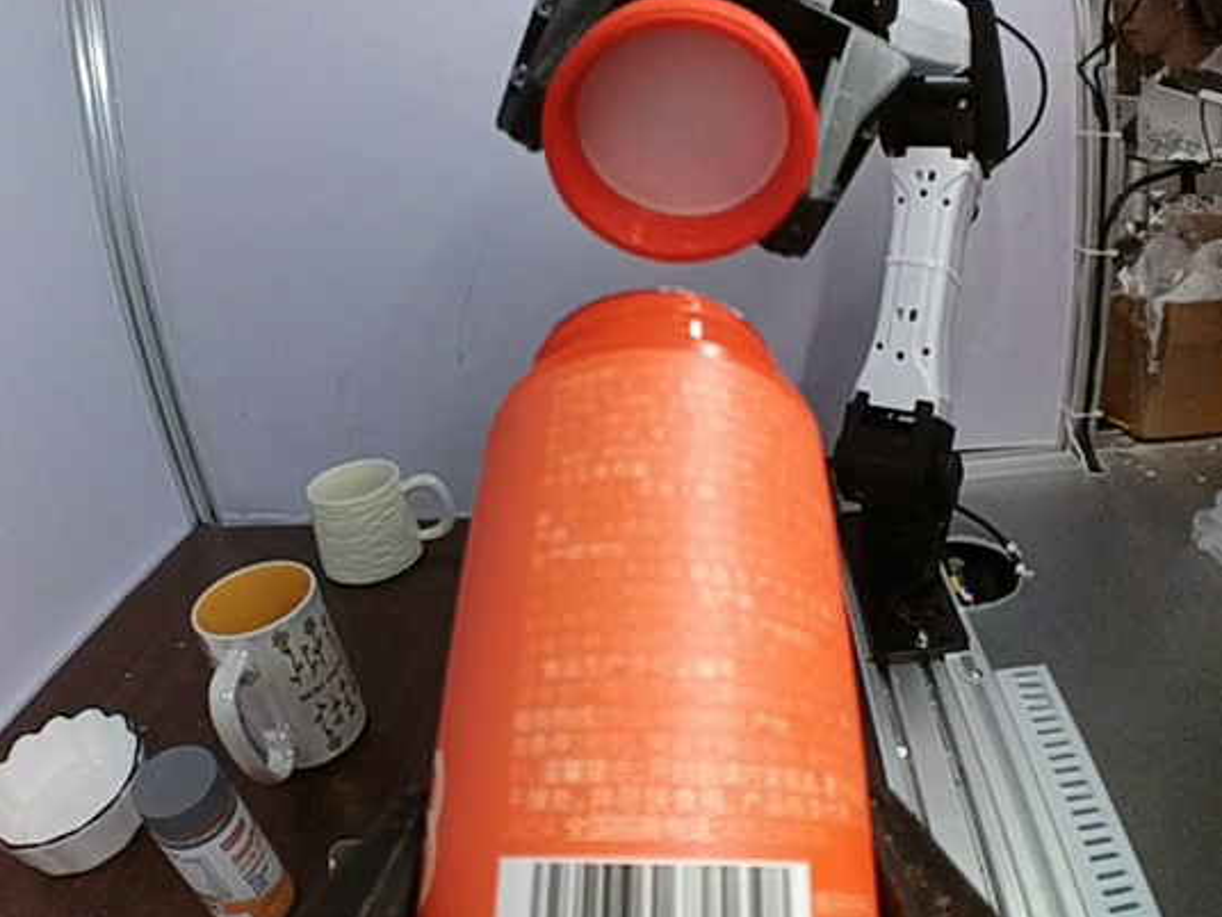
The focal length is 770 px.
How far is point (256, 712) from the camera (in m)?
0.421
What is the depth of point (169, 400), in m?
0.806
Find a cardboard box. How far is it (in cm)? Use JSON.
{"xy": [1218, 379], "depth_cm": 67.7}
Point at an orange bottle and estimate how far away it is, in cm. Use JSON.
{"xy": [650, 760], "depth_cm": 6.4}
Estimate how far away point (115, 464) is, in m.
0.722
